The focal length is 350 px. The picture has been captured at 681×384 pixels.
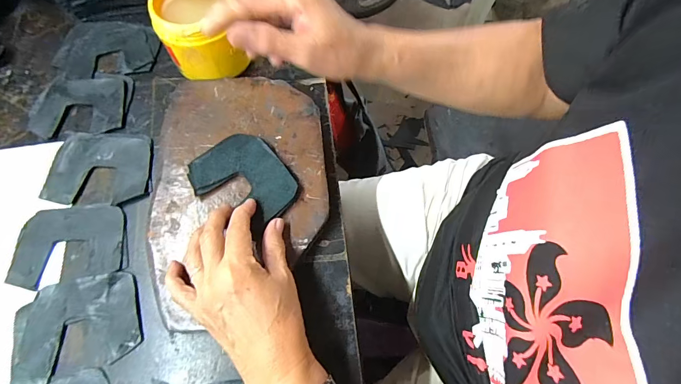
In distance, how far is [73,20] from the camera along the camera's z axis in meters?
0.469

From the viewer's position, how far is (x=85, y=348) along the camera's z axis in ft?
1.011

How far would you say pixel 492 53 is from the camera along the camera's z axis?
32.2 cm

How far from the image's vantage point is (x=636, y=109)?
0.562 feet

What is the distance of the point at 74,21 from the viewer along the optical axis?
0.467 m

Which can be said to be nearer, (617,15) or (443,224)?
(617,15)

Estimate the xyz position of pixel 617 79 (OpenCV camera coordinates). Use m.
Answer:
(0.154, -0.062, 0.193)

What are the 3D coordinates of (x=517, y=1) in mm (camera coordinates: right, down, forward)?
(708, -760, 1392)

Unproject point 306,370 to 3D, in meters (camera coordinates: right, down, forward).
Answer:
(-0.025, 0.131, 0.255)

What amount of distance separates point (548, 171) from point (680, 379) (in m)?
0.114

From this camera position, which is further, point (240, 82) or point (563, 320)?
point (240, 82)

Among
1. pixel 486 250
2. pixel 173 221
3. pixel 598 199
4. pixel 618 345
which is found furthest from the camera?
pixel 173 221

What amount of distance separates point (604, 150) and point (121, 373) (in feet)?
1.284

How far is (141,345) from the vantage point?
0.309 metres

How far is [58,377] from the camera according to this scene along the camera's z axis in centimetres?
29.8

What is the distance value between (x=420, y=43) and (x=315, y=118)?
132mm

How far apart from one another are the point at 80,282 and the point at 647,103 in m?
0.442

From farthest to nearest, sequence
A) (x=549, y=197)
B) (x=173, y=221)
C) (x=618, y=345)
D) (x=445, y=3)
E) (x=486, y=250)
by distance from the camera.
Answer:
(x=445, y=3) > (x=173, y=221) > (x=486, y=250) > (x=549, y=197) > (x=618, y=345)

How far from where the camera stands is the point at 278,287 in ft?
0.895

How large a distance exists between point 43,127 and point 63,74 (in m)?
0.080

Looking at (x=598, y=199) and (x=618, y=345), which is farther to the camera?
(x=598, y=199)

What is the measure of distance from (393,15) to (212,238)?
144.1 centimetres

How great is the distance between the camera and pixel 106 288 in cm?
32.5
